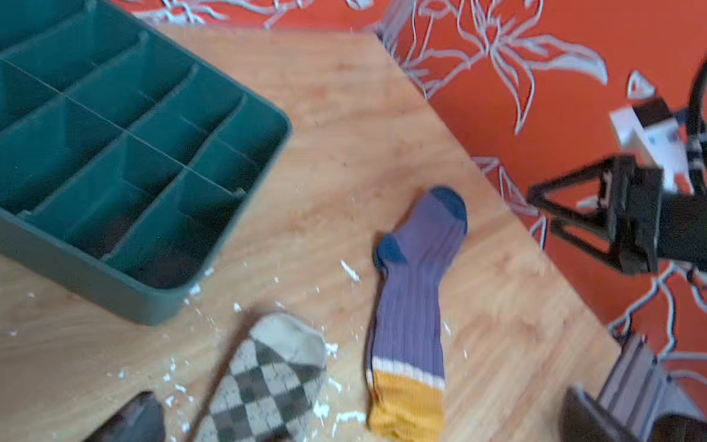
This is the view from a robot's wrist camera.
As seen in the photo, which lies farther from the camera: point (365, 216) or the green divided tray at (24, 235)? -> point (365, 216)
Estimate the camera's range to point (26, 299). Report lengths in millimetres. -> approximately 319 mm
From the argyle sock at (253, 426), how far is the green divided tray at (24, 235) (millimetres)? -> approximately 215 mm
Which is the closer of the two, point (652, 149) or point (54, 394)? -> point (54, 394)
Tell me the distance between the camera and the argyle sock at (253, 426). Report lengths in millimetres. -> approximately 341 mm
